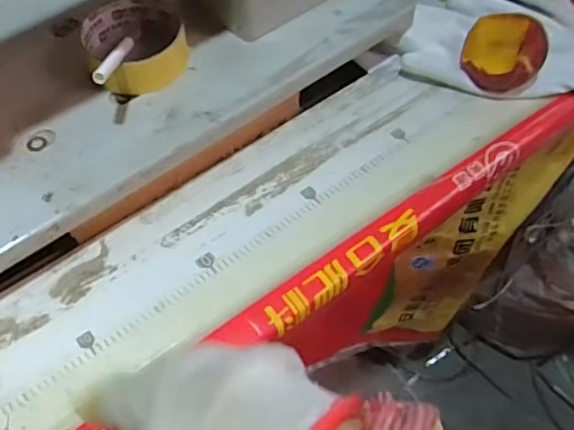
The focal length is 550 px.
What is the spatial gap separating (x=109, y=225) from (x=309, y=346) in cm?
38.1

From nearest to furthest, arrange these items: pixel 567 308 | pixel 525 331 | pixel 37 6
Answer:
1. pixel 37 6
2. pixel 567 308
3. pixel 525 331

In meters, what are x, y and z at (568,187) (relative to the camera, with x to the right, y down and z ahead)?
(0.359, -0.035, 0.736)

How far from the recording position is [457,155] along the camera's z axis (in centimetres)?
47.0

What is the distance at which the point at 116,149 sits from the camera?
0.39 m

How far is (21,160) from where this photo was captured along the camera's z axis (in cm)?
38.3

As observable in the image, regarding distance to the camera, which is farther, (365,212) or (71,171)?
(365,212)

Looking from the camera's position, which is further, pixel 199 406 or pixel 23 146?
pixel 23 146

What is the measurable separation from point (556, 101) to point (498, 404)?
92.7 cm

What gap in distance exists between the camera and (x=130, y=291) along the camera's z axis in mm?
388

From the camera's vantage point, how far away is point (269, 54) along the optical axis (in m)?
0.45

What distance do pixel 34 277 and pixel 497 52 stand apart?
0.41 m

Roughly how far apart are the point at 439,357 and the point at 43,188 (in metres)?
0.97

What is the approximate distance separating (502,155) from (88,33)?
0.35 metres

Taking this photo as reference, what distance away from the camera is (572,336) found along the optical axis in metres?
1.10

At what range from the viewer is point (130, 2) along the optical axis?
17.44 inches

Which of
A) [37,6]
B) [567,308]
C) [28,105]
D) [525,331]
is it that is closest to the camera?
[28,105]

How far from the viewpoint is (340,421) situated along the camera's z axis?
21.3 cm

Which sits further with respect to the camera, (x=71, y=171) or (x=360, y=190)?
(x=360, y=190)

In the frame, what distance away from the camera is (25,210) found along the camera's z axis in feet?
1.18

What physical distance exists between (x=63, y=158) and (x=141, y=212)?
7.2 centimetres

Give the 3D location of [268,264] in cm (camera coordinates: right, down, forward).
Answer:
(-1.4, 3.7, 40.6)

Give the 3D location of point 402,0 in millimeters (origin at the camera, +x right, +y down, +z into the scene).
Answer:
(99, -185, 490)
